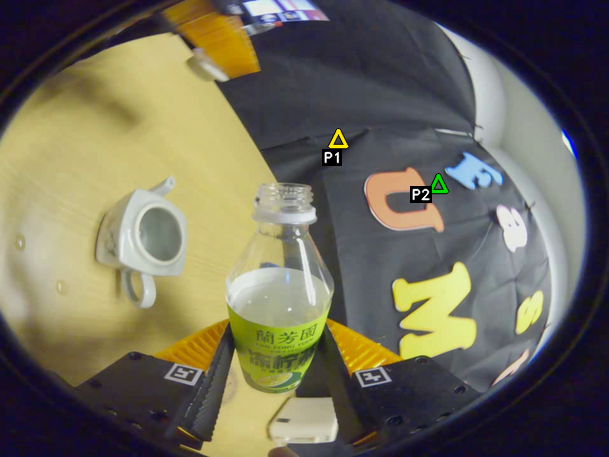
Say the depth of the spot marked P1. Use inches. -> Maybe 32.1in.
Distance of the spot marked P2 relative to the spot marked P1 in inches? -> 18.3in
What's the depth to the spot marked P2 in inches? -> The camera is 28.0in from the spot marked P2.
